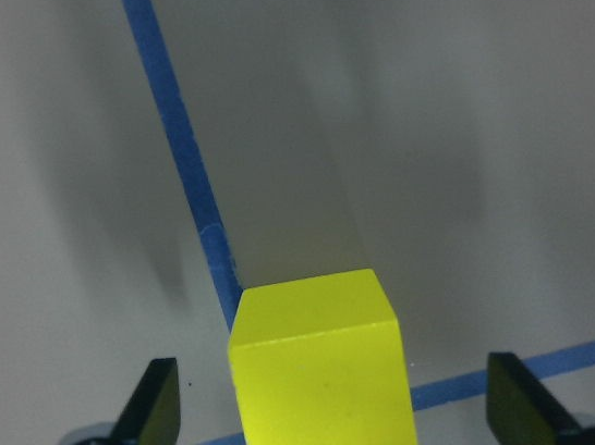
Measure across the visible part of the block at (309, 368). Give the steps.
Actual size ≈ 4.9 cm
Edge pixels: (233, 380), (403, 354)
Apparent size = √((403 − 233)² + (380 − 354)²) = 172 px
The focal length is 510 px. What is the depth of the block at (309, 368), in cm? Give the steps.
Distance from the camera = focal length × actual size ÷ apparent size = 510 × 4.9 ÷ 172 = 14.5 cm
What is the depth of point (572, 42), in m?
0.178
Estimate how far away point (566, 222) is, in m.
0.188
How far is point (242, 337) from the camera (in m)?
0.151
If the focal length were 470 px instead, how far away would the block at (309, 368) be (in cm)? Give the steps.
Distance from the camera = focal length × actual size ÷ apparent size = 470 × 4.9 ÷ 172 = 13.4 cm
